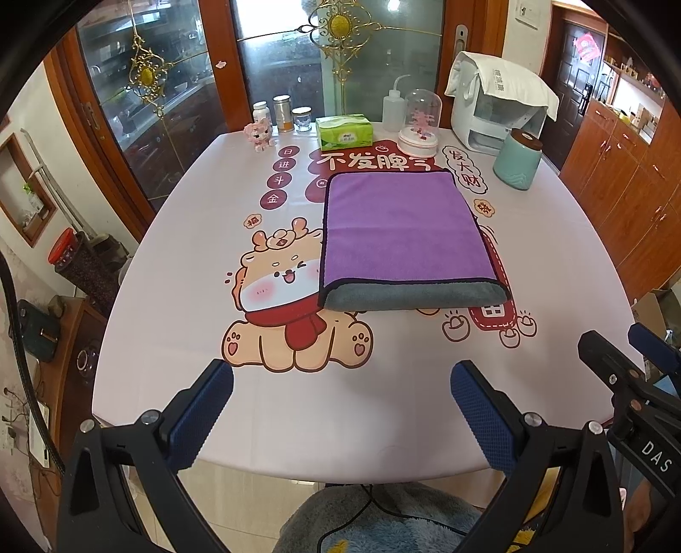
Input: How far is point <506, 169> from me, looking through this camera in millimeters? Just the number.
Output: 499
Input: Estimate the distance between the camera and point <550, 305>. I need it in millimeters. Just the number.
Output: 350
Input: From this vantage point, how far off is point <143, 326> in millimeters? Just the number.
Output: 357
